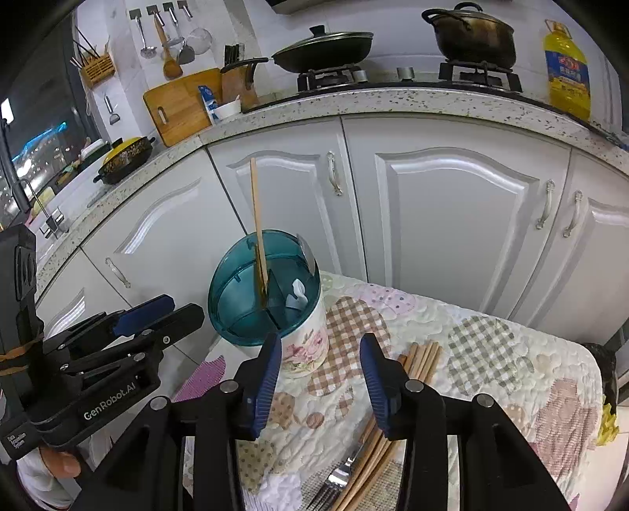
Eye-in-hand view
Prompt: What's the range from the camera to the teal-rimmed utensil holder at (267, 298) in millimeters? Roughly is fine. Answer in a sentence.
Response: The teal-rimmed utensil holder at (267, 298) sits 274 mm from the camera.

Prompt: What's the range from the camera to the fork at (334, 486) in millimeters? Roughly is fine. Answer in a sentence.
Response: The fork at (334, 486) sits 181 mm from the camera.

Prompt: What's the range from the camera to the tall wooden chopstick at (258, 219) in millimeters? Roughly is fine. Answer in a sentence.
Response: The tall wooden chopstick at (258, 219) sits 249 mm from the camera.

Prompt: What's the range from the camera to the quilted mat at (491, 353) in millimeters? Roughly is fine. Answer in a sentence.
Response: The quilted mat at (491, 353) sits 232 mm from the camera.

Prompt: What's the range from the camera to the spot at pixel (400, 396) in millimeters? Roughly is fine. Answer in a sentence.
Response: The spot at pixel (400, 396) sits 75 mm from the camera.

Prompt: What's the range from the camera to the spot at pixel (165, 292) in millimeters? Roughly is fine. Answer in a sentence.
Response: The spot at pixel (165, 292) sits 616 mm from the camera.

